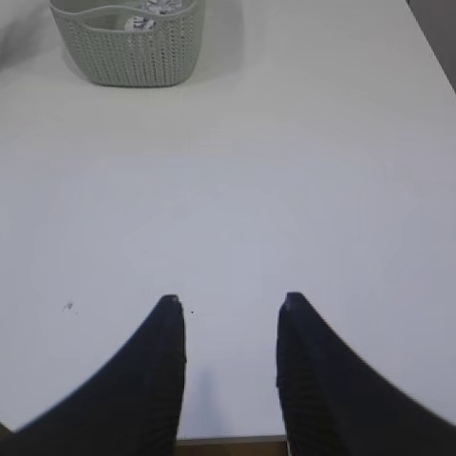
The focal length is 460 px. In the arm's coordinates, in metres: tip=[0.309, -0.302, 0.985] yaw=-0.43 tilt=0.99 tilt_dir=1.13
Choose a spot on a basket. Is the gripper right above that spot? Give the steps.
Basket: at (126, 44)
Where the gripper would land: (218, 427)
Gap right in the picture ≈ -0.091 m
Gap up in the picture ≈ 0.343 m
Picture right, in the arm's axes = (cos(yaw), sin(yaw)) = (cos(-0.43), sin(-0.43)) = (0.909, -0.417)
Picture up, in the arm's axes = (-sin(yaw), cos(yaw)) = (0.417, 0.909)
Move = gap right × picture right + gap up × picture up = -0.091 × (0.909, -0.417) + 0.343 × (0.417, 0.909) = (0.060, 0.350) m
Goal = tip + move = (0.309, -0.302) + (0.060, 0.350) = (0.369, 0.048) m
Distance to move = √(0.060² + 0.350²) = 0.355 m
Lined up (within 0.02 m)? 0.355 ≥ 0.02, so no
